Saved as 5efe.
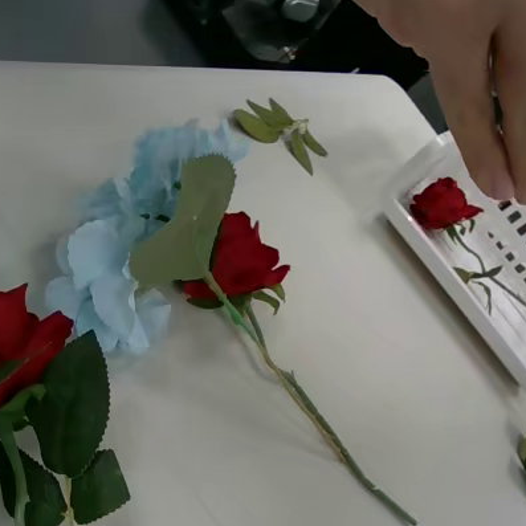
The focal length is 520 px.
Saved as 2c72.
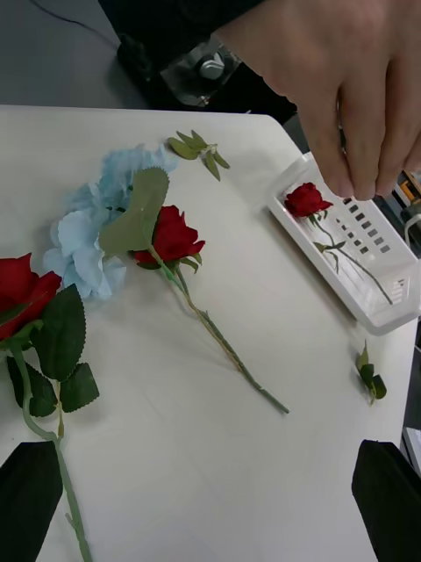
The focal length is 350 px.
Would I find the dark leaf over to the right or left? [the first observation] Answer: Left
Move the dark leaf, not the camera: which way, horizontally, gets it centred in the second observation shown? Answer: Right
